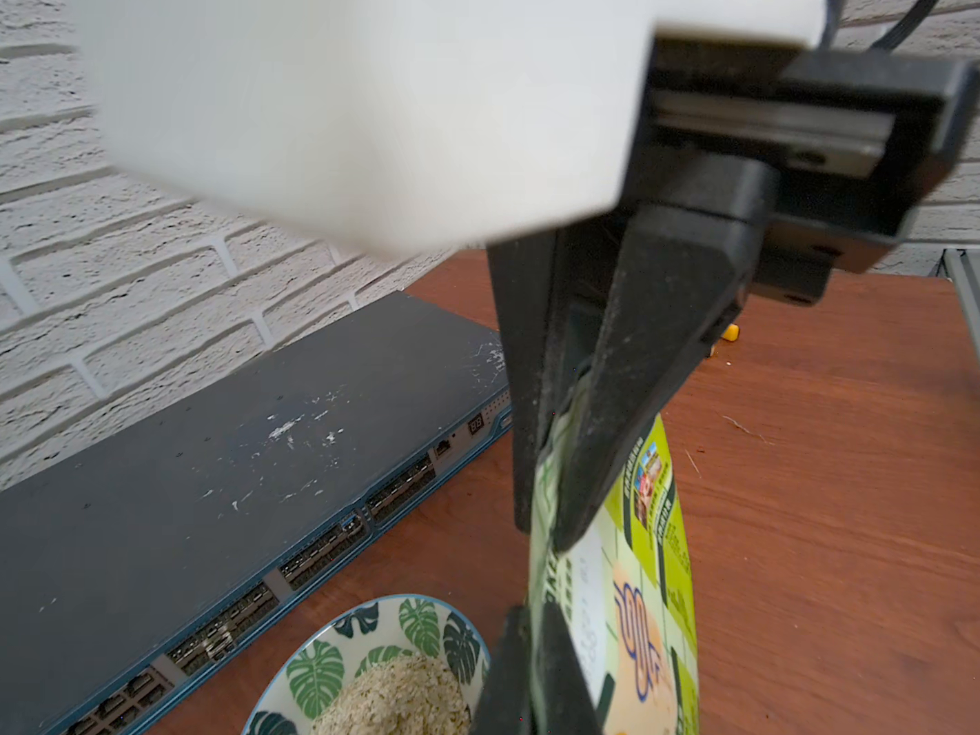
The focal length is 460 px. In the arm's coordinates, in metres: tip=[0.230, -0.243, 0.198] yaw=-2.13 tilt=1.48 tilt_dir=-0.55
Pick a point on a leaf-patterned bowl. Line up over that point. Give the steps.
Leaf-patterned bowl: at (397, 625)
Spot straight below the gripper: (538, 618)
Gap right in the picture ≈ -0.104 m
Gap up in the picture ≈ 0.092 m
Picture right, in the arm's axes = (cos(yaw), sin(yaw)) = (cos(-2.13), sin(-2.13)) = (-0.531, -0.848)
Picture up, in the arm's axes = (-sin(yaw), cos(yaw)) = (0.848, -0.531)
Move = gap right × picture right + gap up × picture up = -0.104 × (-0.531, -0.848) + 0.092 × (0.848, -0.531) = (0.133, 0.039) m
Target = tip + move = (0.230, -0.243) + (0.133, 0.039) = (0.363, -0.204) m
Distance to move = √(0.133² + 0.039²) = 0.139 m
Already lined up (within 0.02 m)? 0.139 ≥ 0.02, so no
